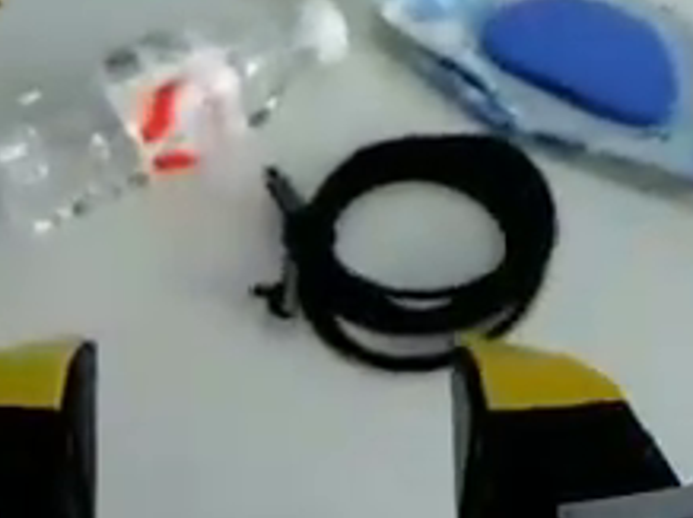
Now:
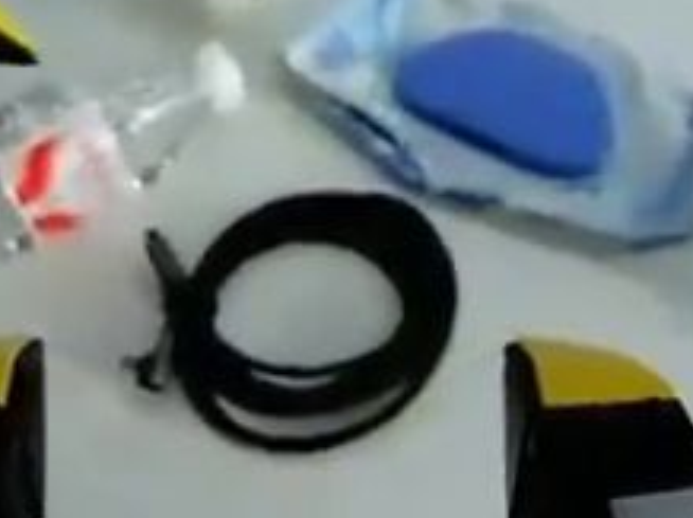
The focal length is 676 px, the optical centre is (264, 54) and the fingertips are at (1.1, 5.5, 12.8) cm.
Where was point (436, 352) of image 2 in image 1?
[535, 283]
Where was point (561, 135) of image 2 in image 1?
[632, 87]
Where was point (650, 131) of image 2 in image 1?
out of view
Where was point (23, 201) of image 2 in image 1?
[147, 140]
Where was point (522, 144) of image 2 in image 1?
[598, 95]
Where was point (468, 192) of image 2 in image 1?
[554, 136]
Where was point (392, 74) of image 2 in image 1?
[478, 30]
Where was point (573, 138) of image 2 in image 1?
[644, 90]
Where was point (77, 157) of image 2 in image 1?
[197, 99]
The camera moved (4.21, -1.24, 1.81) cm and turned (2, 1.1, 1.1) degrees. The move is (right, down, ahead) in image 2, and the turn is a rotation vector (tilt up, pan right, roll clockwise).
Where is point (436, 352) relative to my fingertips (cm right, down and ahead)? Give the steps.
In image 1: (535, 283)
Lens distortion: too large to triangulate
Depth by eye ~ 21.2 cm
Right of the camera ~ 5.9 cm
Down from the camera ~ 10.3 cm
From the fingertips = (right, down, depth) - fingertips = (5.9, 10.3, 21.2) - (1.1, 5.5, 12.8) = (4.8, 4.8, 8.4) cm
Between the fingers? no
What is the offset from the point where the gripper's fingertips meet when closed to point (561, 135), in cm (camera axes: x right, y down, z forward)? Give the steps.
In image 1: (632, 87)
Lens distortion: too large to triangulate
Depth by eye ~ 27.6 cm
Right of the camera ~ 13.0 cm
Down from the camera ~ 3.6 cm
From the fingertips = (right, down, depth) - fingertips = (13.0, 3.6, 27.6) - (1.1, 5.5, 12.8) = (11.9, -1.9, 14.8) cm
Between the fingers? no
